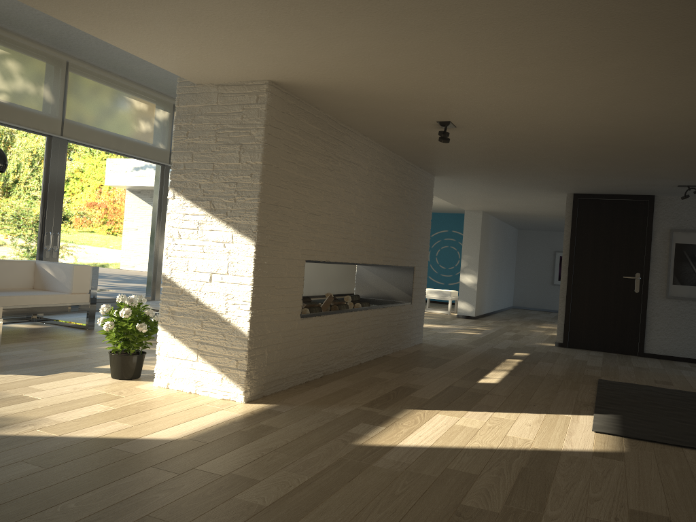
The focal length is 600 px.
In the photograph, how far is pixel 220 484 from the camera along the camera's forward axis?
2342 millimetres

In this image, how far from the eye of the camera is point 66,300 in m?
5.84

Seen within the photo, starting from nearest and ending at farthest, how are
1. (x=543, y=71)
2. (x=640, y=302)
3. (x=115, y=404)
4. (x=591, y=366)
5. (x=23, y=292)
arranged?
(x=543, y=71) < (x=115, y=404) < (x=23, y=292) < (x=591, y=366) < (x=640, y=302)

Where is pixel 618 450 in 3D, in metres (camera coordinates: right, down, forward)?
(1.44, 1.05, 3.21)

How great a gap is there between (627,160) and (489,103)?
2.15 meters

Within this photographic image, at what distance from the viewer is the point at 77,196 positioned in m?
7.40

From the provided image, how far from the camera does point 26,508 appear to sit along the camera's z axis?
6.61ft

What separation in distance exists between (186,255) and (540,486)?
2.43 metres

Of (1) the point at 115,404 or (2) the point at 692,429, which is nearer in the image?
(1) the point at 115,404

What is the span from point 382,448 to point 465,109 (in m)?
2.25

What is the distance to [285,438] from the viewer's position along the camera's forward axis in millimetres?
3001

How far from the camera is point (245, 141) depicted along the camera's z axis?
369 cm

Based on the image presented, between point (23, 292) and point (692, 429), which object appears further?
point (23, 292)

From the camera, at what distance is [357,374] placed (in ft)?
15.7

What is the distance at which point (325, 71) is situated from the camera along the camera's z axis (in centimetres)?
339

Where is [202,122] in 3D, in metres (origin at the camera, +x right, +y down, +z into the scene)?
(-0.92, -0.83, 3.82)

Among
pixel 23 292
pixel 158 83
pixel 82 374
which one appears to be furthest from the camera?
pixel 158 83

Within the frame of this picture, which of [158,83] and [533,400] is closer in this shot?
[533,400]

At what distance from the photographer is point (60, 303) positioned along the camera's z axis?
5.78 meters

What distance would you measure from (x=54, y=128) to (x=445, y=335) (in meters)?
5.42

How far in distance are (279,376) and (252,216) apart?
3.61ft

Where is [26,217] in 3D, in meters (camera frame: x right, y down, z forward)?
(-3.62, -0.41, 6.77)

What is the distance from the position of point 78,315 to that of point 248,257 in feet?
14.5
